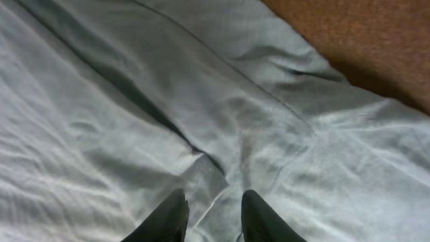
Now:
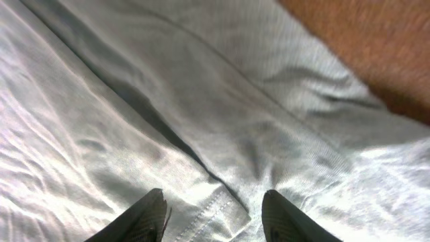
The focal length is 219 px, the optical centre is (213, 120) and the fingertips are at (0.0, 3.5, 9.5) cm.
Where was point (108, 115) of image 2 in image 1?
[97, 98]
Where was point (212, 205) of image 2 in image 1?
[195, 175]
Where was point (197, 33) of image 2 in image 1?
[173, 18]
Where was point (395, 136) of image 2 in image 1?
[348, 103]
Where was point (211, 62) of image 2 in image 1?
[188, 44]
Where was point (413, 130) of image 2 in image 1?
[366, 96]
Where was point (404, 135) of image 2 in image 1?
[356, 102]
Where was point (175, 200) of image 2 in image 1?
[163, 174]
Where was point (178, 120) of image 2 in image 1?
[161, 100]
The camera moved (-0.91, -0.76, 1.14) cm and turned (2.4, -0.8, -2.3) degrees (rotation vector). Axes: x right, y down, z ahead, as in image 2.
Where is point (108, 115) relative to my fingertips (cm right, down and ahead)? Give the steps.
Same point in image 1: (97, 98)
Lens distortion: small
Without the rotation = (97, 98) rotated by (-2.4, 0.8, 2.3) degrees = (102, 103)
Shift in y = 103 - 115 = -12 px
Pixels from centre = 103 - 120 = -17 px
Depth = (focal length × move down - pixels from centre × move ahead) / shift = (219 × (-0.76) - (-17) × 1.14) / (-12) = (-166.44 - (-19.38)) / (-12) = -147.06 / (-12) = 12.3 cm
Right of the camera = (x - centre x) × depth / focal length = (108 - 213) × 12.3 / 219 = -5.9 cm
Down from the camera = (y - centre y) × depth / focal length = (115 - 120) × 12.3 / 219 = -0.3 cm
Offset = (right, down, depth) - fingertips = (-5.9, -0.3, 12.3) - (0.0, 3.5, 9.5) = (-5.9, -3.8, 2.8) cm
Between the fingers? no
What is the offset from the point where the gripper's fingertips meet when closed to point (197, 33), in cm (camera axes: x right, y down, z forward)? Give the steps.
Same point in image 1: (173, 18)
Lens distortion: small
Without the rotation = (173, 18) rotated by (-2.4, 0.8, 2.3) degrees = (181, 28)
Shift in x = 181 - 197 = -16 px
Pixels from centre = 181 - 213 = -32 px
Depth = (focal length × move right - pixels from centre × move ahead) / shift = (219 × (-0.91) - (-32) × 1.14) / (-16) = (-199.29 - (-36.48)) / (-16) = -162.81 / (-16) = 10.2 cm
Right of the camera = (x - centre x) × depth / focal length = (197 - 213) × 10.2 / 219 = -0.7 cm
Down from the camera = (y - centre y) × depth / focal length = (33 - 120) × 10.2 / 219 = -4.1 cm
Offset = (right, down, depth) - fingertips = (-0.7, -4.1, 10.2) - (0.0, 3.5, 9.5) = (-0.7, -7.6, 0.7) cm
Between the fingers? no
